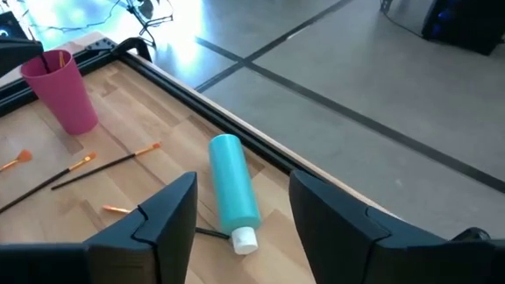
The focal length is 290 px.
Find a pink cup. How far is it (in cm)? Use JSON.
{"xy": [58, 87], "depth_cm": 42.8}
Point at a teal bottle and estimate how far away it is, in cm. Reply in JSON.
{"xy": [237, 204], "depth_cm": 33.6}
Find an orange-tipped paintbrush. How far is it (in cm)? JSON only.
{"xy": [24, 156], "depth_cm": 47.4}
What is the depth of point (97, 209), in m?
0.40
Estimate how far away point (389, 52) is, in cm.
207.1
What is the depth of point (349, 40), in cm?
221.4
